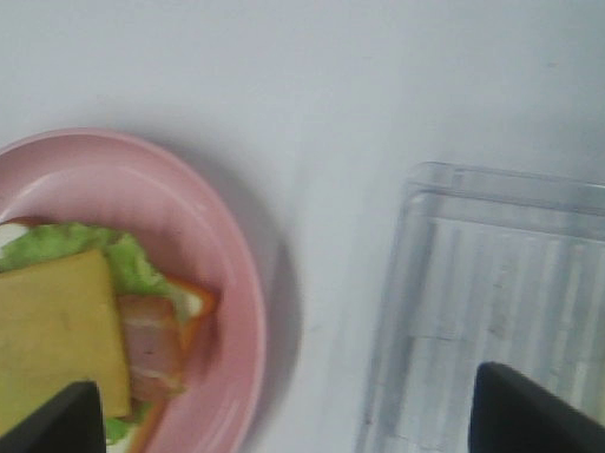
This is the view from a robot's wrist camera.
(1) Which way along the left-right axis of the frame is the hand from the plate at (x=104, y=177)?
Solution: right
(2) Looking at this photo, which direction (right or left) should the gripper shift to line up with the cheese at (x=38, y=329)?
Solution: left
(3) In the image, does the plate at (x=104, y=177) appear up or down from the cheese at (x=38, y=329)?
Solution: up
